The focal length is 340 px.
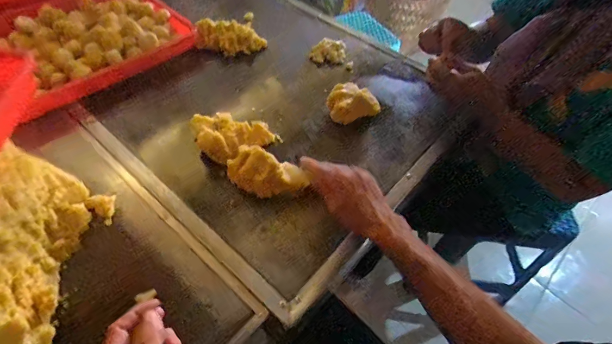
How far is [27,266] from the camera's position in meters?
0.387

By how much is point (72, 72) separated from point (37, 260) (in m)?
0.361

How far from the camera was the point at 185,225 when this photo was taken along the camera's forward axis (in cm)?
48.9

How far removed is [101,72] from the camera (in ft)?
2.022

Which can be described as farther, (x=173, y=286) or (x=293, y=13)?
(x=293, y=13)

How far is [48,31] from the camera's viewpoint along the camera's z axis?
67.8 cm

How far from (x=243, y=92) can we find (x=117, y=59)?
266 mm

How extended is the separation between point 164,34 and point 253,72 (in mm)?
197

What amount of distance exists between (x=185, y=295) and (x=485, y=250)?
105.7 cm

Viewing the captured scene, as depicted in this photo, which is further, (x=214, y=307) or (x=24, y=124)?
(x=24, y=124)

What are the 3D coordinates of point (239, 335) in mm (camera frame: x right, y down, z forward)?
(-82, 204, 422)

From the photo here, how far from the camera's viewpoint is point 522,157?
25.25 inches

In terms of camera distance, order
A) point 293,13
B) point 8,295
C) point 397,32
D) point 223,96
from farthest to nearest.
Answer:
1. point 397,32
2. point 293,13
3. point 223,96
4. point 8,295

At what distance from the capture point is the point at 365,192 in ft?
1.506

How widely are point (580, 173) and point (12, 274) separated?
802mm

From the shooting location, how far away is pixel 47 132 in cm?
57.2

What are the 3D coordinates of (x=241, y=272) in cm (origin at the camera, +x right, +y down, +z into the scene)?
(-8.6, 13.5, 45.5)

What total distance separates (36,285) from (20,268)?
0.025 m

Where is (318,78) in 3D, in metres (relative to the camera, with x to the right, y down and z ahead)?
(0.028, -0.208, 0.752)

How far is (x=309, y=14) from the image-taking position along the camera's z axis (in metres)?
0.886

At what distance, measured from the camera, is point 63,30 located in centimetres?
67.9

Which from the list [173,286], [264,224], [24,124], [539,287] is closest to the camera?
[173,286]

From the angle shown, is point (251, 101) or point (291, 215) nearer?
point (291, 215)
